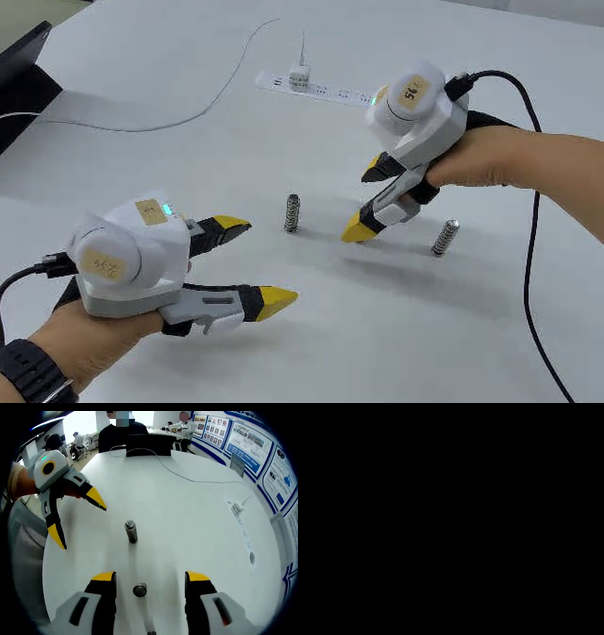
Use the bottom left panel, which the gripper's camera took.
Operator: Which is closer: the dark screen at pixel <149, 445>, pixel <101, 475>?
A. the dark screen at pixel <149, 445> B. pixel <101, 475>
Robot: B
Operator: What's the camera depth reading for pixel <169, 518>?
A. 2.2 in B. 8.1 in C. 4.2 in
Robot: B
Operator: Checking: how far is pixel <123, 489> from my camera right now?
A. 9.6 in B. 5.5 in C. 1.8 in D. 3.2 in
Robot: A
